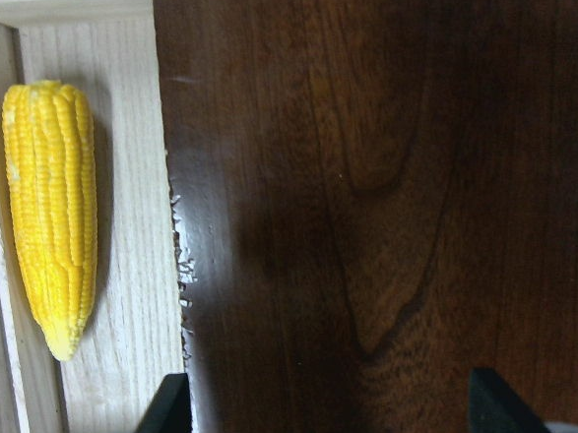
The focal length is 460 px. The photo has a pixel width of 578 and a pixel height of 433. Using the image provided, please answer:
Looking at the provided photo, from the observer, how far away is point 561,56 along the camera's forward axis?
0.599 feet

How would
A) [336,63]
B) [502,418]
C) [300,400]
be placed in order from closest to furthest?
[502,418] → [336,63] → [300,400]

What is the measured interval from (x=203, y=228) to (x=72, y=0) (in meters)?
0.174

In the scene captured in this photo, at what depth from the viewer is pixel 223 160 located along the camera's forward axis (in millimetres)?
186

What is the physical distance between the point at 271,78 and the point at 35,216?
0.524 feet

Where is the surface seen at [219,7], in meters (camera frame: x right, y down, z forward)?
(-0.027, -0.082, 0.177)

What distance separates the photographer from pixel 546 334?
0.199 metres

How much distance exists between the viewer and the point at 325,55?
18.0 cm

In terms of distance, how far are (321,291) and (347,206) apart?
38mm

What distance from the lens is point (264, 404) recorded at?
0.201 m

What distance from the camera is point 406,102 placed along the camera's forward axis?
0.183 metres

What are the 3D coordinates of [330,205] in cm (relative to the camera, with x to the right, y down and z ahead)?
(1.7, -0.5, 18.8)

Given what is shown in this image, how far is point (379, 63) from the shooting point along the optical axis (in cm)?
18.1

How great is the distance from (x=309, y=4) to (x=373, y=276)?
113mm

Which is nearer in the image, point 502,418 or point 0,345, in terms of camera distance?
point 502,418

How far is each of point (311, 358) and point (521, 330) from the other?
0.092 meters

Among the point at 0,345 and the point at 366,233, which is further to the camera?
the point at 0,345

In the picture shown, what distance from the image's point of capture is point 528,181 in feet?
0.622

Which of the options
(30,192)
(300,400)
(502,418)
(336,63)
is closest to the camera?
(502,418)

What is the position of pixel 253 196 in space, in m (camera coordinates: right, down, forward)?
(-0.015, -0.008, 0.188)

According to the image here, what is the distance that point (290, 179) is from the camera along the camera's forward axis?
0.187 meters

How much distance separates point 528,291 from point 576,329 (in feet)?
0.096
